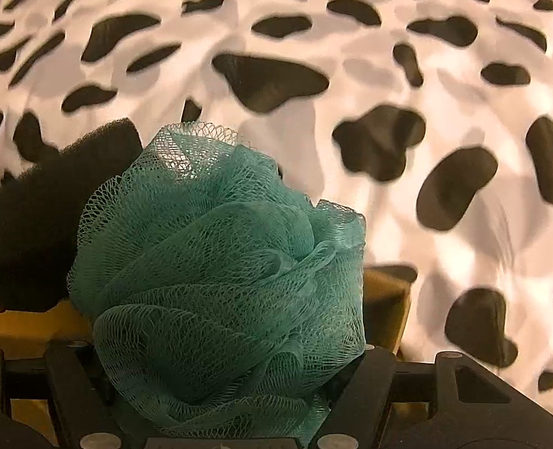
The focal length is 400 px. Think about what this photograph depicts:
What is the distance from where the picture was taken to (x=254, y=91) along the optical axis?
1.076 feet

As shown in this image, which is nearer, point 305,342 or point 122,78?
point 305,342

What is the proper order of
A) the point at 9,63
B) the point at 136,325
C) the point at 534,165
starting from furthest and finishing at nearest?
the point at 9,63 > the point at 534,165 > the point at 136,325

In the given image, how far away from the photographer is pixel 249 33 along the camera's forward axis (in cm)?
37.2

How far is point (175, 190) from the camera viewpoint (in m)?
0.10

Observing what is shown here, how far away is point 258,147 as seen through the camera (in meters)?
0.30

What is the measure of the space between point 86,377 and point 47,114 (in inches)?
14.51

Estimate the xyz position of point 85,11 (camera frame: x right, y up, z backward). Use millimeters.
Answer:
(-234, 278, -424)

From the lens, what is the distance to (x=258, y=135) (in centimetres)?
30.8

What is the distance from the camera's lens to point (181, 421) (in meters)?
0.09

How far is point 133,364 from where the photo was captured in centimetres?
8.6

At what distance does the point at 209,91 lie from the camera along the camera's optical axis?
13.05 inches

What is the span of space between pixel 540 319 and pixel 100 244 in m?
0.29

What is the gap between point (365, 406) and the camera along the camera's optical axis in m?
0.07

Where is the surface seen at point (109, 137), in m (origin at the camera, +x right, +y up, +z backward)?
(-0.090, 0.048, -0.203)

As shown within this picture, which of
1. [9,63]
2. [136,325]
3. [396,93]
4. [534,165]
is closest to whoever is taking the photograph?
[136,325]

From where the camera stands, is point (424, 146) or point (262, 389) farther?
point (424, 146)

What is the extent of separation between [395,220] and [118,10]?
385mm

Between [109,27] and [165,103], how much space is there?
0.16 m

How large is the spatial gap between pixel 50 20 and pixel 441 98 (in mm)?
487

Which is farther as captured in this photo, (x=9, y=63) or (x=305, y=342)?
(x=9, y=63)

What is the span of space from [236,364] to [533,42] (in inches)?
18.52

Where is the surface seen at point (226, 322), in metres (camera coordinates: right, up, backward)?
(-0.010, -0.021, -0.084)
